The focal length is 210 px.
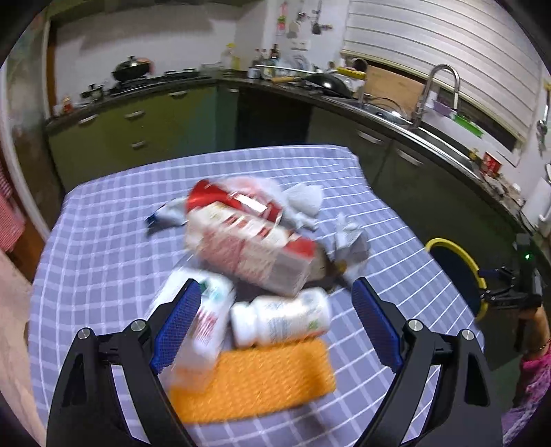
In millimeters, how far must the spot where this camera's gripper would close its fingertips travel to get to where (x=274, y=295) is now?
65

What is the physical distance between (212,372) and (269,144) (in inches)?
48.02

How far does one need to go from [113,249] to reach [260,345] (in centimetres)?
23.5

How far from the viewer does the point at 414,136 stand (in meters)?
0.62

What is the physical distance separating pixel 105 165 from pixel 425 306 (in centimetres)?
165.5

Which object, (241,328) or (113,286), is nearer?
(241,328)

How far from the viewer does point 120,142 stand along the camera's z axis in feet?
3.42

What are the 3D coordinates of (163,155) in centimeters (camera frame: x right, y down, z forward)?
(-80.9, -53.1, 135.1)

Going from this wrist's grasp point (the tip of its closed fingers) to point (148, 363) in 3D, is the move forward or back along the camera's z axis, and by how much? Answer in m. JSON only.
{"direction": "back", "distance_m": 0.079}

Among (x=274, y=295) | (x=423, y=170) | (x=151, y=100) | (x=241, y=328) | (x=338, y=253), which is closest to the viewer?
(x=241, y=328)

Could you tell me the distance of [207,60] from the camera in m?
1.48

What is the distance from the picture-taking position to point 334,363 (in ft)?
0.57

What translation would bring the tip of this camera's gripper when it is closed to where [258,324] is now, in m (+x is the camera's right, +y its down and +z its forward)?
(-0.011, 0.045, 0.030)

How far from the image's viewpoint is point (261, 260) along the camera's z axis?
0.553ft

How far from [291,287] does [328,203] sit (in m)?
0.22

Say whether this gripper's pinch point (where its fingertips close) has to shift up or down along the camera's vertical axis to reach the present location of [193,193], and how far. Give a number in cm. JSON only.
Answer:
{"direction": "up", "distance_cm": 7.3}

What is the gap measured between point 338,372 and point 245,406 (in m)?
0.10

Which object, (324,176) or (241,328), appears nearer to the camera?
(241,328)

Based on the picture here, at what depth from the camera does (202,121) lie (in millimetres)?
1403

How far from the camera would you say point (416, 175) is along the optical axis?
0.65 m

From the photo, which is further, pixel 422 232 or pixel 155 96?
pixel 155 96

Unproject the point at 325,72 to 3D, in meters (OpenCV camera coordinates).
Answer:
(0.359, -1.063, 1.133)

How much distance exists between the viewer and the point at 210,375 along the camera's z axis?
0.439 feet

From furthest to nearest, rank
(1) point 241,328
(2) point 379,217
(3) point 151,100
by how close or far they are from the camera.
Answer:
(3) point 151,100 → (2) point 379,217 → (1) point 241,328

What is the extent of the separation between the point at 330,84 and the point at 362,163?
1.907 feet

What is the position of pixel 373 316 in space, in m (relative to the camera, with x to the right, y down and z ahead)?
(0.046, 0.041, 0.083)

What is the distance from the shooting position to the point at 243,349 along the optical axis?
0.532 feet
